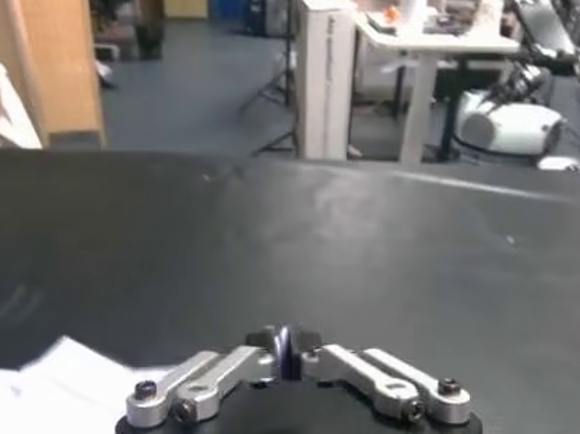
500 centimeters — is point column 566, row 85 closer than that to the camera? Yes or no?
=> yes
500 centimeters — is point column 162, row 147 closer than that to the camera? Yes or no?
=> yes
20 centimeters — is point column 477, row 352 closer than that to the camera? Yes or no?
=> no
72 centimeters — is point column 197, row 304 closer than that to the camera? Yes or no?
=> yes
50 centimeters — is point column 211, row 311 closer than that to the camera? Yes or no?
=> yes
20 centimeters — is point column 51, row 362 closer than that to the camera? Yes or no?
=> no
